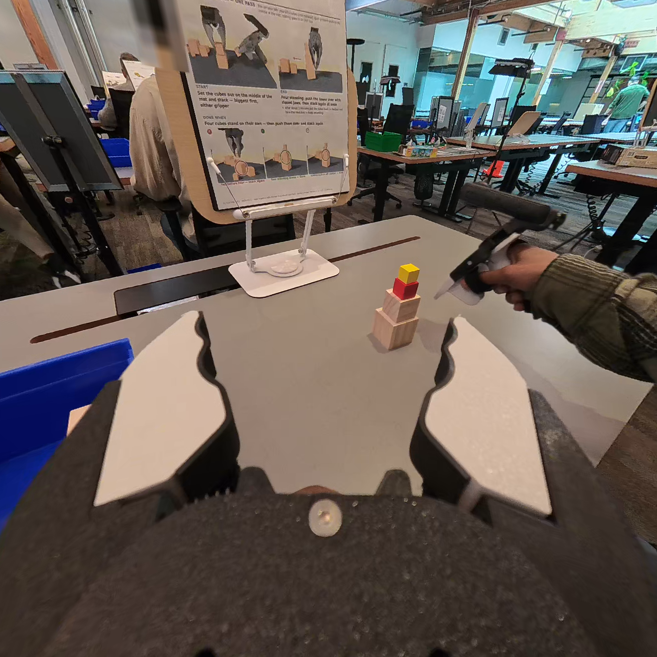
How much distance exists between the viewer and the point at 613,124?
453.9 cm

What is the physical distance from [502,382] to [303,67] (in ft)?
1.915

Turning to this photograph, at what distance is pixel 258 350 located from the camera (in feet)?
1.455

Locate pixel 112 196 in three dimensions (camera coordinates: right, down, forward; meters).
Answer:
(-2.646, -1.614, 3.381)

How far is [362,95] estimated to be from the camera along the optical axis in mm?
4117

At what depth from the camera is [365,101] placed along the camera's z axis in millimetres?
3960

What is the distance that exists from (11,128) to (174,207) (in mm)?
448

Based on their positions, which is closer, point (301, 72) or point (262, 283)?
point (301, 72)

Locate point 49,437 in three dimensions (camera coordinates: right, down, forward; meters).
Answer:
(-0.310, 0.121, 0.306)

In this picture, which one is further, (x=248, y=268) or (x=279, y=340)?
(x=248, y=268)

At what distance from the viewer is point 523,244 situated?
36.3cm

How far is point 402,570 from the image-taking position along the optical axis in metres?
0.043

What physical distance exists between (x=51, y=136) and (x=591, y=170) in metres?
2.230

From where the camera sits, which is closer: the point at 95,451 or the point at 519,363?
the point at 95,451

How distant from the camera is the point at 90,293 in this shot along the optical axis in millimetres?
546

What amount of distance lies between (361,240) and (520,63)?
2.859 meters

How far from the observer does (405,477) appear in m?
0.060

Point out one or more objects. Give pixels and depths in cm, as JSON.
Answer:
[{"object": "white stand", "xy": [283, 271], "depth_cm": 62.5}, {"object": "blue bin", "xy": [45, 399], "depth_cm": 28.7}, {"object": "instruction sheet", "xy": [269, 102], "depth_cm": 44.4}, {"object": "smaller plain wooden cube", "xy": [401, 305], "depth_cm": 41.0}, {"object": "big plain wooden cube", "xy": [394, 328], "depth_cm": 42.8}, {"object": "grey table", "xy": [312, 373], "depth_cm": 41.0}]
